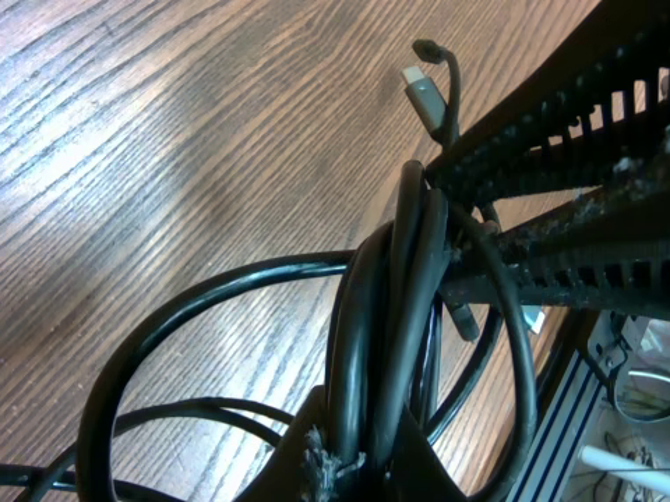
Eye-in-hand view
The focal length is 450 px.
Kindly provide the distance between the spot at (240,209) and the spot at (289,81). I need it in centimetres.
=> 7.1 centimetres
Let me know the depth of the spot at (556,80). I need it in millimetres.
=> 89 millimetres
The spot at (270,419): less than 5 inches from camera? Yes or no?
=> no
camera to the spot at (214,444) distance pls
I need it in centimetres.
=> 21.7 centimetres
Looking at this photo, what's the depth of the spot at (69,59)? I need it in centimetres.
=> 18.5 centimetres
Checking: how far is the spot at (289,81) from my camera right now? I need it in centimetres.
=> 23.3 centimetres
